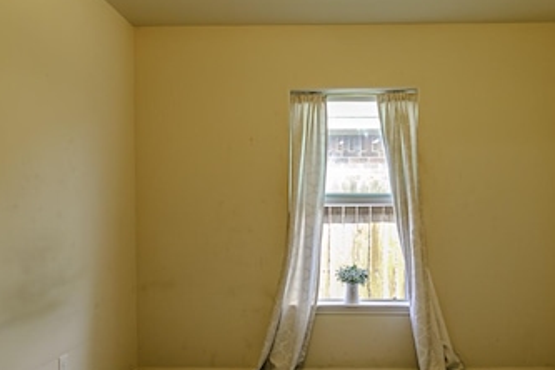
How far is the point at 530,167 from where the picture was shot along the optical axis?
3121mm

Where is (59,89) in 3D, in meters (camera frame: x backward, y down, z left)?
(-2.59, -0.45, 1.07)

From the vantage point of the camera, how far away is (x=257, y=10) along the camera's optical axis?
3228 mm

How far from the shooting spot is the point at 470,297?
3096mm

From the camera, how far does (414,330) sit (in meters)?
3.03

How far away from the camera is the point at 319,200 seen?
329 centimetres

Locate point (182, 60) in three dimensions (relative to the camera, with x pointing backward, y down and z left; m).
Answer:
(-3.51, -0.82, 0.63)

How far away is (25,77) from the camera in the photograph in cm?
234

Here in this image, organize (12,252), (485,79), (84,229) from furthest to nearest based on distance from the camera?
1. (485,79)
2. (84,229)
3. (12,252)

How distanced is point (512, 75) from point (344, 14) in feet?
3.97

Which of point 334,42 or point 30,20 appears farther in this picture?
point 334,42

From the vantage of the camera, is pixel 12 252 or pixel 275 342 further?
pixel 275 342

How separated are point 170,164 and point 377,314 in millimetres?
1786

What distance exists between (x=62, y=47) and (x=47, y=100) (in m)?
0.33

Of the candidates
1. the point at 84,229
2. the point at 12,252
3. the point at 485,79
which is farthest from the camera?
the point at 485,79

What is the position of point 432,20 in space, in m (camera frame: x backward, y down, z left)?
(-3.25, -1.08, -1.05)

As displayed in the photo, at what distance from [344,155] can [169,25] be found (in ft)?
4.87

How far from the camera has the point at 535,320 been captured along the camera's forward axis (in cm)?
301

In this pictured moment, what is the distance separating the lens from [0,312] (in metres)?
2.04

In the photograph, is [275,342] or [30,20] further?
[275,342]

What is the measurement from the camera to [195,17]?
3.36 meters

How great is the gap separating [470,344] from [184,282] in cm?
206

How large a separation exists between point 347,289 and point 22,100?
2.20 metres
